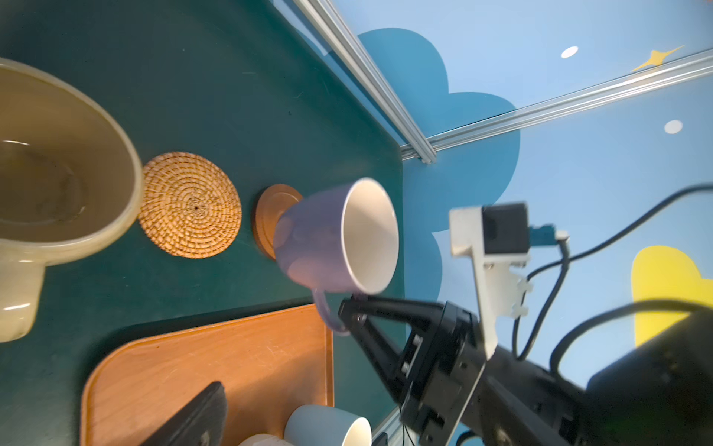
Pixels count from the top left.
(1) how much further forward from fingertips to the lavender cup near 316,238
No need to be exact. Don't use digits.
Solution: Eleven centimetres.
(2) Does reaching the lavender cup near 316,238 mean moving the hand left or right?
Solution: Left.
